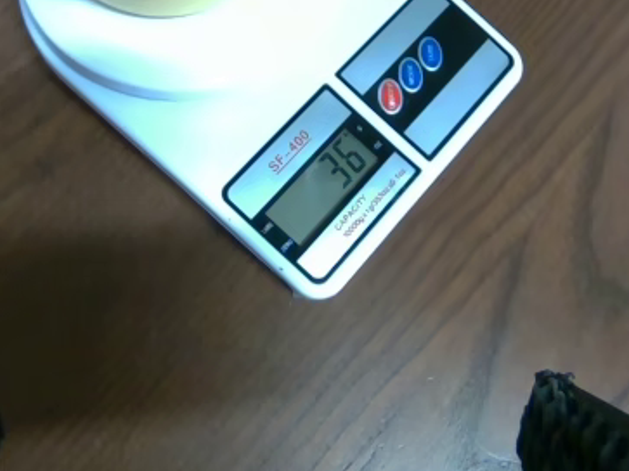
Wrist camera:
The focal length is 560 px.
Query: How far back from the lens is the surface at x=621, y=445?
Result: ~8cm.
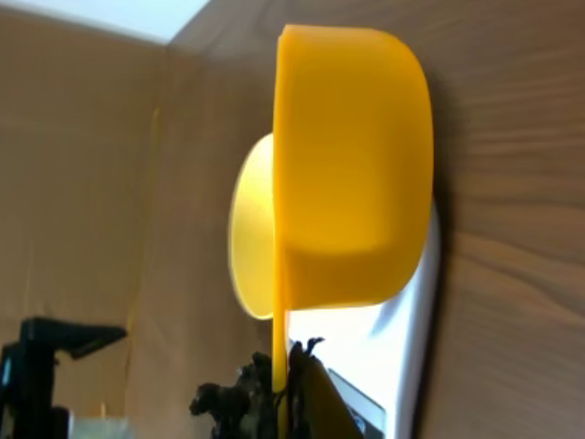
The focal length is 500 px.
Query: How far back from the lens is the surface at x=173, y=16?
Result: ~92cm.
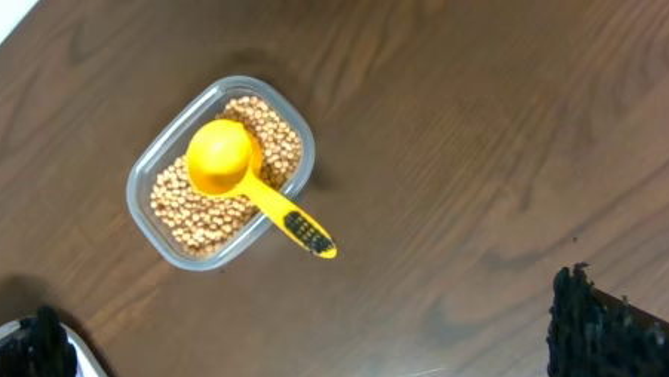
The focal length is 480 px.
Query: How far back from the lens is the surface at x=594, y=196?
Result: ~41cm.
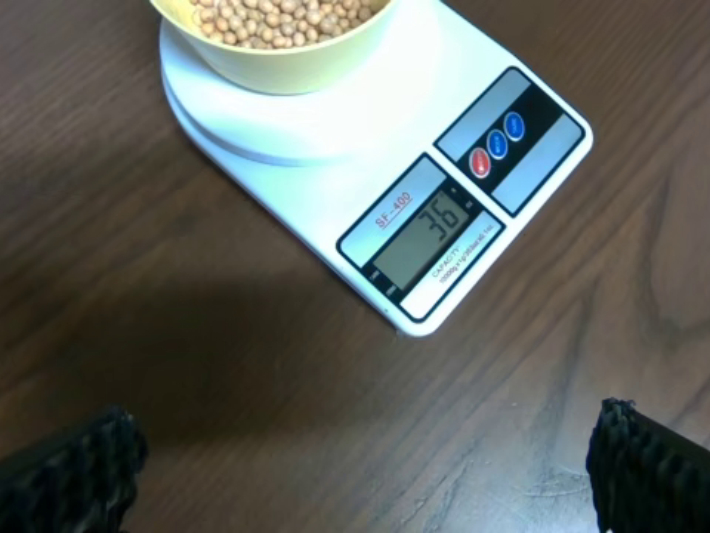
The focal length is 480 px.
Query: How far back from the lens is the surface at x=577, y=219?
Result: ~25cm.
